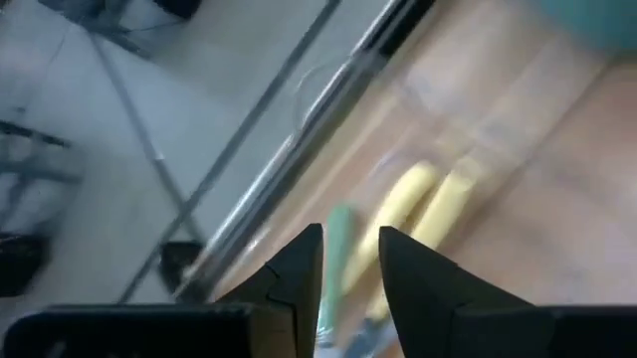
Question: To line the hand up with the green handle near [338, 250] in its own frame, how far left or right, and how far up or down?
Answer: 0.3 cm right; 7.9 cm down

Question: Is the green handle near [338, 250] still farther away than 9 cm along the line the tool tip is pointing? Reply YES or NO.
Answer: YES

